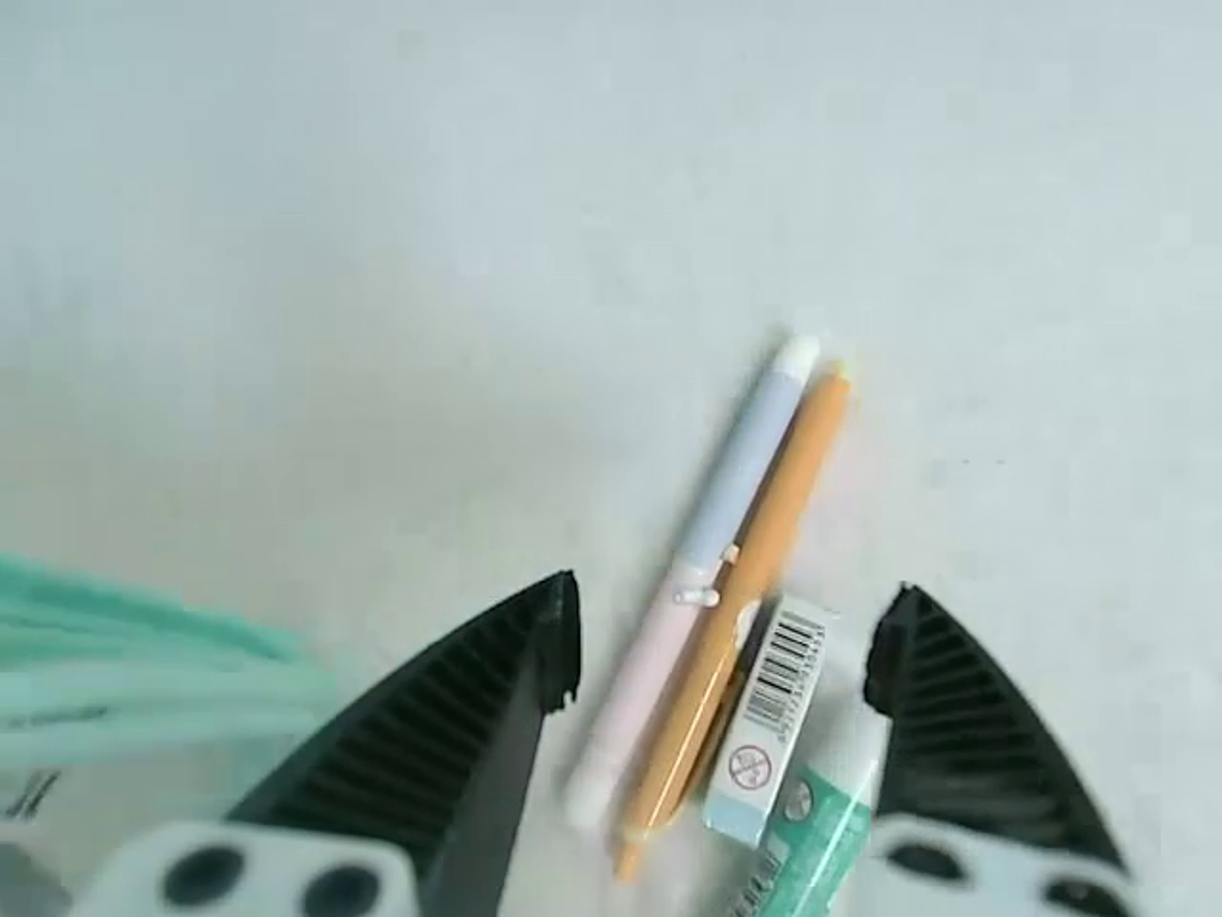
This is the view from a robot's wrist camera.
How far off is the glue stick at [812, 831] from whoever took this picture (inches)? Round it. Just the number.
8
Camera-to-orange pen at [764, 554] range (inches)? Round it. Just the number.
9
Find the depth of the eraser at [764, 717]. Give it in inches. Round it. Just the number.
9
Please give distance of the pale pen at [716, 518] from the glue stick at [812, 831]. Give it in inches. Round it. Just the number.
3
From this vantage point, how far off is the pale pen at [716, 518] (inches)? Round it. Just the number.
9
